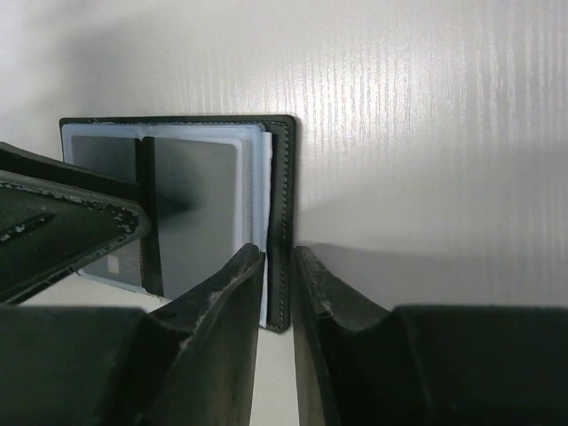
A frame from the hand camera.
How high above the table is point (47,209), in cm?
6.3 cm
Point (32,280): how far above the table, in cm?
7.1 cm
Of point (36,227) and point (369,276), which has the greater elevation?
Point (36,227)
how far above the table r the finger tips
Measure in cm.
1.6 cm
